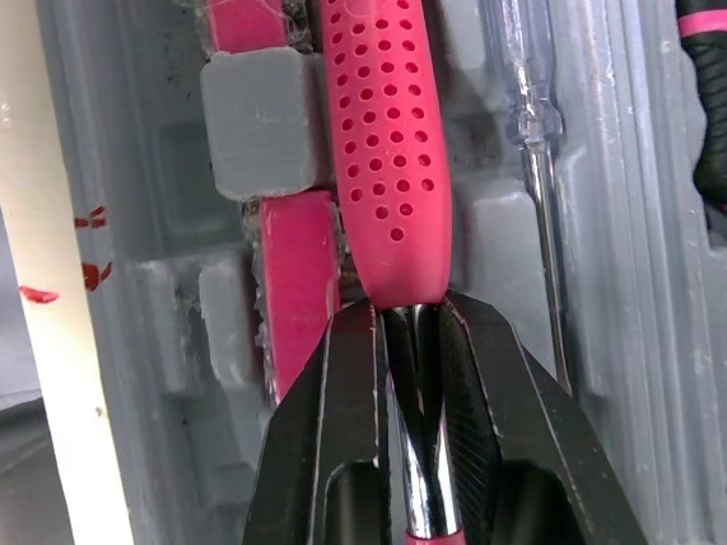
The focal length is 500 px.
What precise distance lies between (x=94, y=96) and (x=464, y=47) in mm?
81

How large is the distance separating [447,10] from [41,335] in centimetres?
12.8

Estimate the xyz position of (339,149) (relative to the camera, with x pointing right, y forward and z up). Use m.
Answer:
(-0.005, 0.096, 0.024)

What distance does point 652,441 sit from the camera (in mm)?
112

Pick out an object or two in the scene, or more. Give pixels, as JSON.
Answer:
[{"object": "clear-handled screwdriver", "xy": [529, 168]}]

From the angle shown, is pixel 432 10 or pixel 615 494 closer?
pixel 615 494

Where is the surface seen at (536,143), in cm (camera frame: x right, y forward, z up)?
(3.8, 10.9, 2.8)

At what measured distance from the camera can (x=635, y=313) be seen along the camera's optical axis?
0.109 m

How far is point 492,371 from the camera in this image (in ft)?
0.221

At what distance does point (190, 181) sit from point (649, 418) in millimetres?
118

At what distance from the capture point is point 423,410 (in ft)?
0.293

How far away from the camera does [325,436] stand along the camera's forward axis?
0.198 ft

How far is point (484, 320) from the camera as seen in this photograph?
3.23 inches

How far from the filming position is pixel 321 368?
7.2 centimetres

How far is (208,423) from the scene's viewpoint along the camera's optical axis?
118 mm

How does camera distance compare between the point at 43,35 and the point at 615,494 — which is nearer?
the point at 615,494

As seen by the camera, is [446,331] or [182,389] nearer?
[446,331]
